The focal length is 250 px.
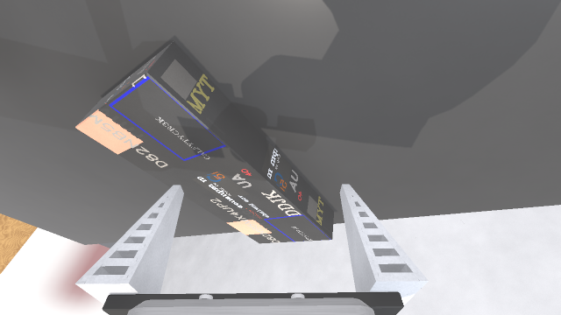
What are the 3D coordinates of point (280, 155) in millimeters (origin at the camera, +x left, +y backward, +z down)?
(0, -203, -2)

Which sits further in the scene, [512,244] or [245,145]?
[512,244]

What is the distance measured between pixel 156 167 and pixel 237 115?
7.9 cm

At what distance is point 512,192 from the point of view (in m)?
0.189

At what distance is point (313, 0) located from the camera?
0.367 ft

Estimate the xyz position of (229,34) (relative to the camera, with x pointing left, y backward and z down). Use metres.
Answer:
(0.027, -0.132, -0.064)

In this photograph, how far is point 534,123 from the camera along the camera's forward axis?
0.460 ft

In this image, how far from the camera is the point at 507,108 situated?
0.136 meters

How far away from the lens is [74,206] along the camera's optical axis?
16.37 inches

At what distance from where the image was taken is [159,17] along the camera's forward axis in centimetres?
13.1

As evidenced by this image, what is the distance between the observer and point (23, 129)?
0.248m

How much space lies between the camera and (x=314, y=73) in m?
0.140

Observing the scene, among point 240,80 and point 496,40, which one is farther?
point 240,80

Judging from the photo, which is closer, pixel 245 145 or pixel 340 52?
pixel 340 52

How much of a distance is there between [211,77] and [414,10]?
0.111 m

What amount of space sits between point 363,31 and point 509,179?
0.511 ft

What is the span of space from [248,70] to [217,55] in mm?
19
